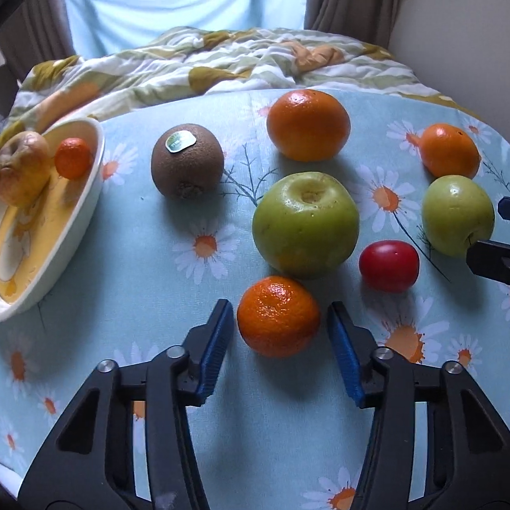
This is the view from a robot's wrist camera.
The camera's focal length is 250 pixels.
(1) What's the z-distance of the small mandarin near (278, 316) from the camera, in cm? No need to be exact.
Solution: 10 cm
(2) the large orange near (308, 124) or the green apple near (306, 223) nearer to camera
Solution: the green apple
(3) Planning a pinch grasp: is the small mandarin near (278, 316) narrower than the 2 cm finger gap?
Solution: no
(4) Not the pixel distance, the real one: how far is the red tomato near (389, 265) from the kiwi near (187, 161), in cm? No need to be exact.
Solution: 13 cm
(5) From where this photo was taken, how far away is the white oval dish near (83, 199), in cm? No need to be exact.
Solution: 11 cm
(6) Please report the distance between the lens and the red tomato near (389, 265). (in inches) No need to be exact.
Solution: 5 in
